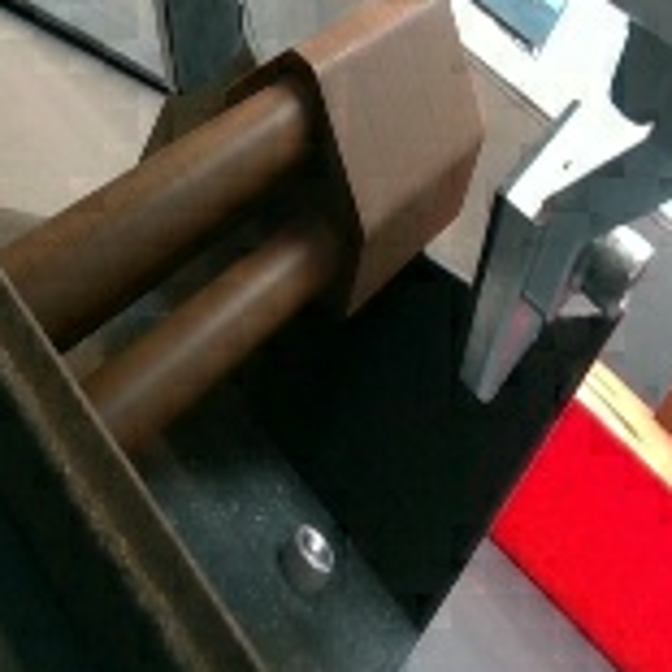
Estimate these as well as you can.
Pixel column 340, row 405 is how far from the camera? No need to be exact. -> 160 mm
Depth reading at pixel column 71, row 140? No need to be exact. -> 247 mm
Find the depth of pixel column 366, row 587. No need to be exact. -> 151 mm
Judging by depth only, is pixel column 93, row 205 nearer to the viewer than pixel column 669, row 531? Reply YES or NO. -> YES
